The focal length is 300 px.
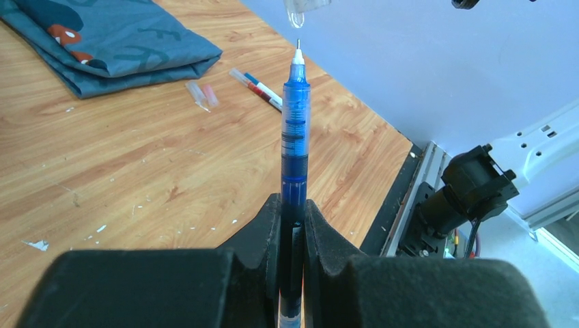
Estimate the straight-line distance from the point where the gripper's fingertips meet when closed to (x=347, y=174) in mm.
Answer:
344

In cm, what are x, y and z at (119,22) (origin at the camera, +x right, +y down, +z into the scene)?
(-24.5, -20.3, 40.8)

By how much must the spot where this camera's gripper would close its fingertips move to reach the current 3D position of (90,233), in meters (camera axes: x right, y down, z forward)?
(-0.176, 0.039, 0.103)

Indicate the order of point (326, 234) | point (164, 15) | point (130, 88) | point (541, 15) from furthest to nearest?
point (541, 15), point (164, 15), point (130, 88), point (326, 234)

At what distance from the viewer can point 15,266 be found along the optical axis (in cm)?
21.6

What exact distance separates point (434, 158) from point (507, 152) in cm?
30.9

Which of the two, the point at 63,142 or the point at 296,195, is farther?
the point at 63,142

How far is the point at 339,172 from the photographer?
47.6 cm

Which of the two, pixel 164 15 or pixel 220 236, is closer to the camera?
pixel 220 236

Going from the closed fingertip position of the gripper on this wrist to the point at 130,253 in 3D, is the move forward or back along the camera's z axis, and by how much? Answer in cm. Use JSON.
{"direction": "back", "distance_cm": 11.5}

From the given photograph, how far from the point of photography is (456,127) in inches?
27.60

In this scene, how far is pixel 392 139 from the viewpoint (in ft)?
2.112

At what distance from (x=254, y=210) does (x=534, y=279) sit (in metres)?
0.562

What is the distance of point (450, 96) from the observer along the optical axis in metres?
0.678

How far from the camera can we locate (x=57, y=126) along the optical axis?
300mm

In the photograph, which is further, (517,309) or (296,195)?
(296,195)

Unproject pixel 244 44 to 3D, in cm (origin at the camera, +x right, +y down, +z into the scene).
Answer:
(-10.4, -25.1, 60.3)

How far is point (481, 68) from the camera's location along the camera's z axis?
626mm

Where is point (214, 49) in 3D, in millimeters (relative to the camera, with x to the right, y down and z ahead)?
(-123, -179, 446)

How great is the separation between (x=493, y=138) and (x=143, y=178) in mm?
720

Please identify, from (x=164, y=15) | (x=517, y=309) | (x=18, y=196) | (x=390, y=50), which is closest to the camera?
(x=517, y=309)

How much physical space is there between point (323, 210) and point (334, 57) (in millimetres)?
512

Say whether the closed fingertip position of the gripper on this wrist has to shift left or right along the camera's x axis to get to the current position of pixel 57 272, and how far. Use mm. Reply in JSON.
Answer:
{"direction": "left", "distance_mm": 27}

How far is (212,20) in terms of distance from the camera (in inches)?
23.77

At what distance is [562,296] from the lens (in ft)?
1.837

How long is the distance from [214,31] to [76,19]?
253mm

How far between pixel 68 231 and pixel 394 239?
1.280 feet
